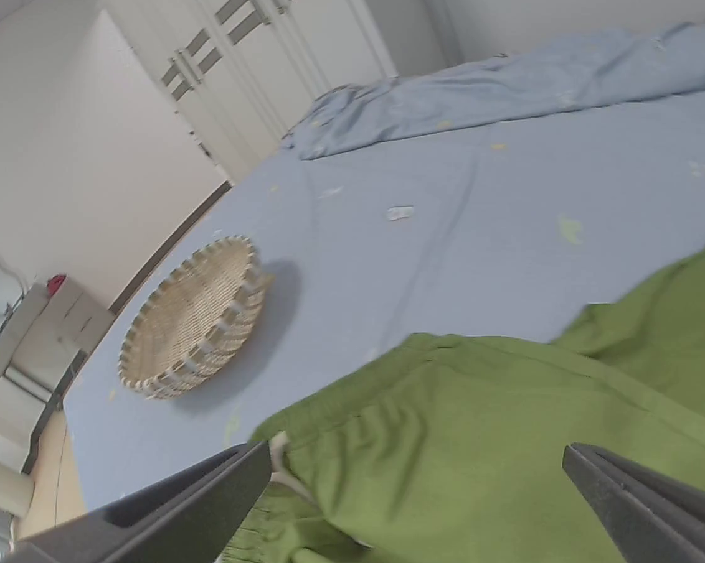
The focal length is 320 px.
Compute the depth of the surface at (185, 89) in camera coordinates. 1.717 meters
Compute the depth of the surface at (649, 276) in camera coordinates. 0.197 meters
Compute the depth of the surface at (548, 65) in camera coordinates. 0.470 meters
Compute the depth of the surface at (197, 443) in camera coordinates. 0.346 meters
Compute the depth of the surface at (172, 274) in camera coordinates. 0.550 meters
